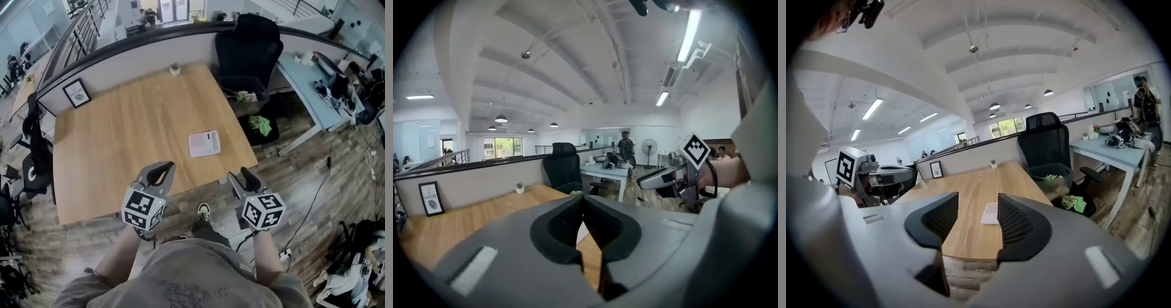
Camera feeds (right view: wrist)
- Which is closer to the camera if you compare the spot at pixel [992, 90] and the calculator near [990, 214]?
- The calculator near [990, 214]
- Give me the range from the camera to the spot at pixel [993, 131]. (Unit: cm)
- Approximately 617.5 cm
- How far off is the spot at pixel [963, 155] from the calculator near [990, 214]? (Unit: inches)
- Approximately 27.6 in
